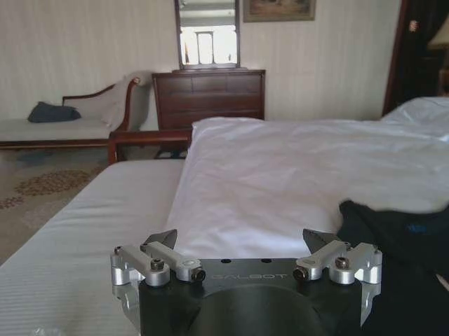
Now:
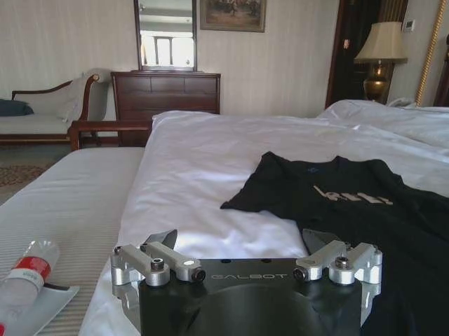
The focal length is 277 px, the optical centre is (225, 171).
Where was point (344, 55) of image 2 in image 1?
[409, 39]
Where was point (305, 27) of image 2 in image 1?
[362, 11]
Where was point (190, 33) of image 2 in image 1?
[232, 27]
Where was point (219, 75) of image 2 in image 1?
[263, 71]
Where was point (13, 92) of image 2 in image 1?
[63, 98]
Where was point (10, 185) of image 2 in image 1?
[58, 192]
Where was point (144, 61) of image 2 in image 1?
[186, 59]
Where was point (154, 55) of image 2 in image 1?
[196, 52]
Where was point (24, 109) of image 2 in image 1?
[73, 114]
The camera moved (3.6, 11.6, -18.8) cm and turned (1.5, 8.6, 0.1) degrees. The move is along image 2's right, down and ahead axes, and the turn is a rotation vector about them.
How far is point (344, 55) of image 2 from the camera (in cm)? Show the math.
Match in image 1: (409, 39)
Lens distortion: small
With the camera's turn undone = (409, 39) rotated by (-1.5, -8.6, -0.1) degrees = (352, 58)
Shift in x = 352 - 344 = 8 px, too small to triangulate
Depth by eye ≈ 350.1 cm
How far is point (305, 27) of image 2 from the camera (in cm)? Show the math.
Match in image 1: (362, 11)
Lens distortion: small
With the camera's turn undone = (362, 11) rotated by (-1.5, -8.6, -0.1) degrees = (312, 29)
Shift in x = 312 - 305 = 7 px, too small to triangulate
Depth by eye ≈ 347.9 cm
